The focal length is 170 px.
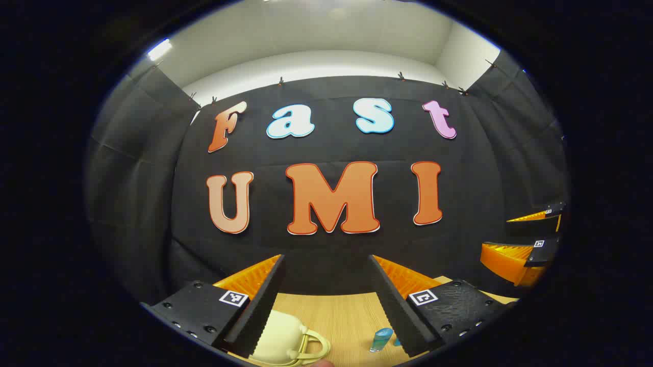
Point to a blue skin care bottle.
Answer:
(381, 339)

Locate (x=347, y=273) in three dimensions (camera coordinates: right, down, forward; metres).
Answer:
(0.085, 0.409, 0.562)

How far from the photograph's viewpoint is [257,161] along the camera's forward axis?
0.59m

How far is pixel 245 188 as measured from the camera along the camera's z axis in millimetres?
580

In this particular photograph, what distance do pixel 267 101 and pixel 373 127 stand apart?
0.52m

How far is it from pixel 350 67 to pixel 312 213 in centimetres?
96.2

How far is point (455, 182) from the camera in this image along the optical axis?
0.58 metres

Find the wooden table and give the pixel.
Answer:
[342,316]

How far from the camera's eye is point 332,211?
0.57 m

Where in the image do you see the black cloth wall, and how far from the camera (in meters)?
(326, 244), 0.567 meters

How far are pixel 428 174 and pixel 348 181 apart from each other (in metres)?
0.35

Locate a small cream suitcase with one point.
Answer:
(278, 339)

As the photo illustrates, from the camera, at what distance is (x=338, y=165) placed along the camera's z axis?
58.8 cm

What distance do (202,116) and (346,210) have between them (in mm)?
1016

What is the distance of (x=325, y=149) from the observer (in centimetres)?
59.8

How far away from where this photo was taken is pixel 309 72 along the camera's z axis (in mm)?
718

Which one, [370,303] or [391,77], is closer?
[370,303]

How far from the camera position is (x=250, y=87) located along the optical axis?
28.33 inches

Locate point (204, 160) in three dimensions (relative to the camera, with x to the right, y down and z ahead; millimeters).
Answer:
(-581, -133, 602)

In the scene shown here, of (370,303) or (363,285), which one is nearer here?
(370,303)
